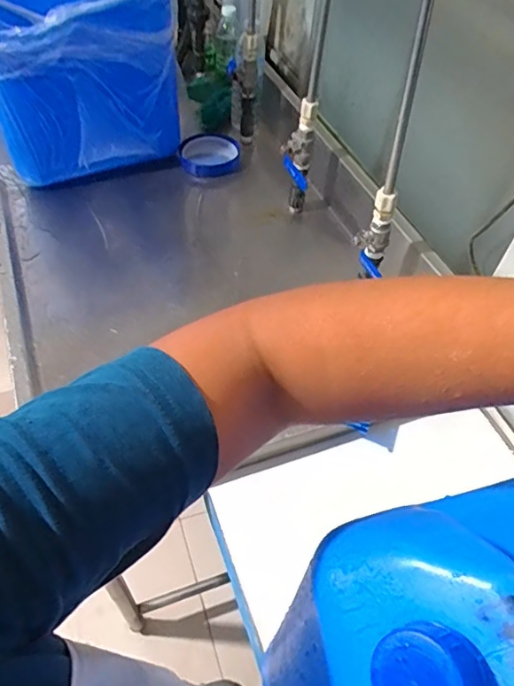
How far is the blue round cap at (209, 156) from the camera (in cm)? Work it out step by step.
Edge pixels: (178, 156), (241, 156)
Physical size ~ 13.0 cm
Size in pixels = 241 - 178 = 63 px
Focal length ~ 520 px
Depth = focal length * physical size / size in pixels = 520 * 13.0 / 63 = 107.3 cm
